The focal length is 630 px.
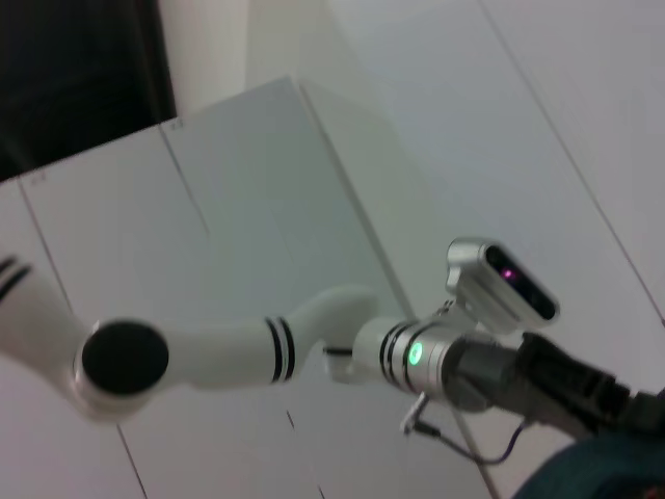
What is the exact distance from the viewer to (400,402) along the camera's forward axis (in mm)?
1481

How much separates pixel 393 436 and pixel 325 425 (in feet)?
0.521

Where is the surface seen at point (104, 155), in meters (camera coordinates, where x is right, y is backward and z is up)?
(-0.589, -1.591, 0.243)

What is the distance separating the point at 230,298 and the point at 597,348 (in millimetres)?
901

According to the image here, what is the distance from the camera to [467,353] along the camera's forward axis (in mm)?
413

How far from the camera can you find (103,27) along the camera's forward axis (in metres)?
3.788

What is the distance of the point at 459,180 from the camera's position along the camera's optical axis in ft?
3.375

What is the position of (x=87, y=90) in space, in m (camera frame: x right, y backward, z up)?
(-1.609, -4.065, 1.031)

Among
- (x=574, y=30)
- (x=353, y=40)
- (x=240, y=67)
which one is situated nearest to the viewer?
(x=574, y=30)

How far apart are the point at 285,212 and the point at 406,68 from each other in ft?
2.024

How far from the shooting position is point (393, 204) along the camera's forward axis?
1.346 meters

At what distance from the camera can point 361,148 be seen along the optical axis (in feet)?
4.568

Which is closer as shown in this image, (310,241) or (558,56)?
(558,56)

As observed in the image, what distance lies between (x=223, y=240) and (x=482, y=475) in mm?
823

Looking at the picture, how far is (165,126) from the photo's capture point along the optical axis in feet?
5.286

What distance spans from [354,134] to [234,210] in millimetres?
378

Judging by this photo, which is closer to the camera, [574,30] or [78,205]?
[574,30]

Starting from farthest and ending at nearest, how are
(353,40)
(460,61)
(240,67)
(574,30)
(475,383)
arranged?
(240,67) → (353,40) → (460,61) → (574,30) → (475,383)

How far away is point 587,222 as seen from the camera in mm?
792

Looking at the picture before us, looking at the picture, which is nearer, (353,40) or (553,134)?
(553,134)

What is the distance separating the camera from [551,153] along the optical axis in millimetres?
802

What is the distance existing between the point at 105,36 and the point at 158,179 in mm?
2686

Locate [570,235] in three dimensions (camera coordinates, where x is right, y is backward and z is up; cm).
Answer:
(30.3, -82.8, 2.2)
